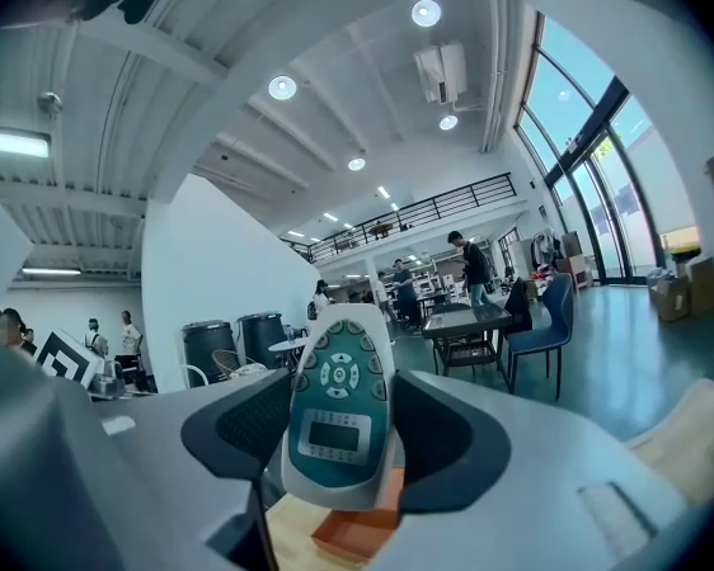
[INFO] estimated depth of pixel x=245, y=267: 300.7 cm
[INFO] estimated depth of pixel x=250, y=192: 656.0 cm
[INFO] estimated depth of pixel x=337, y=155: 617.9 cm
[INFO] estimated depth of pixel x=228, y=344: 196.4 cm
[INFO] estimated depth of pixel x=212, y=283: 230.4 cm
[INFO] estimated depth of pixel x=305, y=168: 649.1 cm
